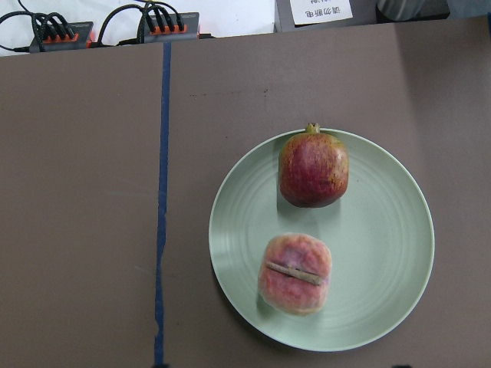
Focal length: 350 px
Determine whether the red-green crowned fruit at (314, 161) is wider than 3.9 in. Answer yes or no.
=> no
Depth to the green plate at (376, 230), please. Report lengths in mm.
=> 381 mm
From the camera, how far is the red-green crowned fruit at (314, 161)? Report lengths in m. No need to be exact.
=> 0.33 m
